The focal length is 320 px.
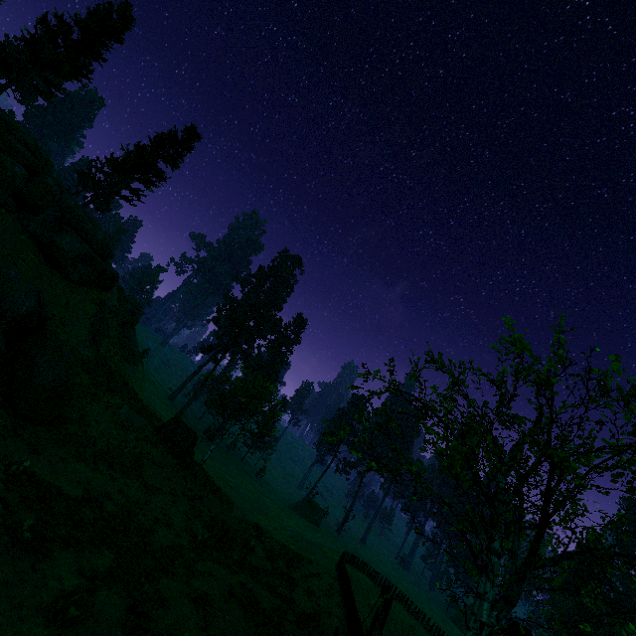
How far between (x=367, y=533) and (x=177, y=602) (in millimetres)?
78544

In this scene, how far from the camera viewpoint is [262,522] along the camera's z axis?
36312 millimetres

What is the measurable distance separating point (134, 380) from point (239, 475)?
28.7 meters

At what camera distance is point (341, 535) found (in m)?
71.9

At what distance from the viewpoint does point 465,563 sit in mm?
13141

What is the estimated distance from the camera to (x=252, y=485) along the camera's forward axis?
5428 centimetres

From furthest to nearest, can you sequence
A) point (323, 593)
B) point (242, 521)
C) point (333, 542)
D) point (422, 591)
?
point (422, 591), point (333, 542), point (242, 521), point (323, 593)

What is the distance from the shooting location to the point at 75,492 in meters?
13.9

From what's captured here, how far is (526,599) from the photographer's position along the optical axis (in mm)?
76250

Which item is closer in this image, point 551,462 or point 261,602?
point 551,462

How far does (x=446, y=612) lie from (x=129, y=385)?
7605 centimetres

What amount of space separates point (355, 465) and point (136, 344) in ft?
180

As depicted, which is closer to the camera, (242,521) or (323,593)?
(323,593)

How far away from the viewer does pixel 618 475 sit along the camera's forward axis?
7551 mm

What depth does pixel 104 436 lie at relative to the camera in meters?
19.8

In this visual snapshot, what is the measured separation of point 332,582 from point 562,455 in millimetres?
30578

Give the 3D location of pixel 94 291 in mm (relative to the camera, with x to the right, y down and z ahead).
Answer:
(-19304, -2279, 27516)

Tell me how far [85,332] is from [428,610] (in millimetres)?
67647

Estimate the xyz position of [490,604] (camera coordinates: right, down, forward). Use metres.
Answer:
(5.82, 9.67, 10.73)

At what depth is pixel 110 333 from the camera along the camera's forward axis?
30656 millimetres

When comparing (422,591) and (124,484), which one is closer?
(124,484)

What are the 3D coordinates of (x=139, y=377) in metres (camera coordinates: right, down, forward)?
(-20.56, 6.82, 36.66)

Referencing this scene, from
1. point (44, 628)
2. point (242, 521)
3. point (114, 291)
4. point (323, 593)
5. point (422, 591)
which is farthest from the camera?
point (422, 591)
